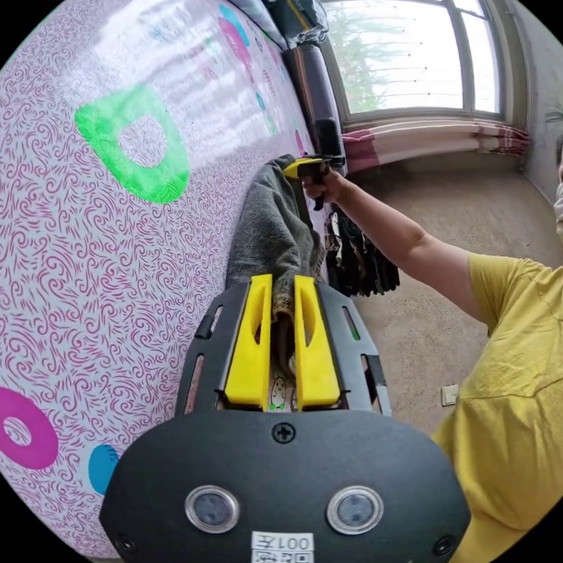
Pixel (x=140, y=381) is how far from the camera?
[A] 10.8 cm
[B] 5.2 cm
A
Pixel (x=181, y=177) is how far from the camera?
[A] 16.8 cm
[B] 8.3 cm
A
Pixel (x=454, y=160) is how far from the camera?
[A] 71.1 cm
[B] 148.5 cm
B
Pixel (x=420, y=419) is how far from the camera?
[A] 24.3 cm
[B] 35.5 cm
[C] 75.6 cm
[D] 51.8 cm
C
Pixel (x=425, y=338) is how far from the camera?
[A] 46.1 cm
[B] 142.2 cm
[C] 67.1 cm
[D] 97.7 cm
D
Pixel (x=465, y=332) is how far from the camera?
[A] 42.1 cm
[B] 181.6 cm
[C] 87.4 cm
C
